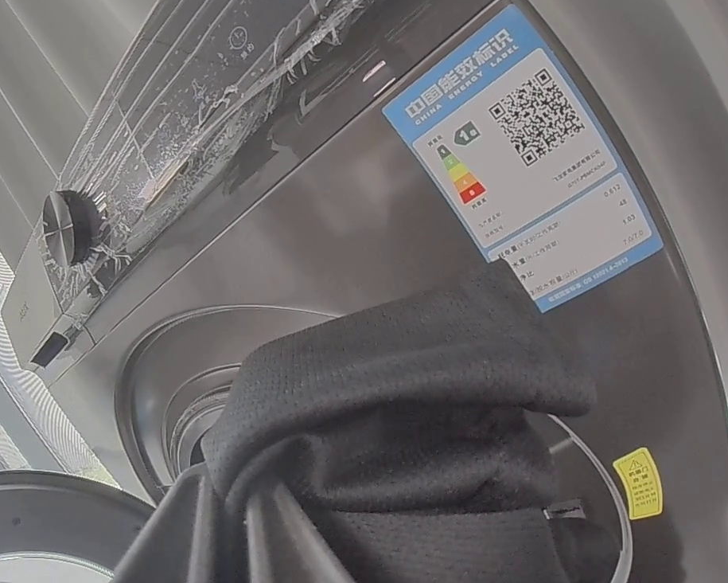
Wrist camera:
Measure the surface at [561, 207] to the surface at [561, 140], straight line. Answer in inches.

That's roughly 1.0 in.

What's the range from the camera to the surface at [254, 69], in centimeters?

Approximately 16.1 cm.

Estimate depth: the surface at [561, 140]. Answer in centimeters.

15.3 cm, roughly.

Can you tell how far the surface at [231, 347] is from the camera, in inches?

10.5 in or so.

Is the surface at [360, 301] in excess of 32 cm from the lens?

No

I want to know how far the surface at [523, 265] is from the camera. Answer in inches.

Maybe 7.0 in.

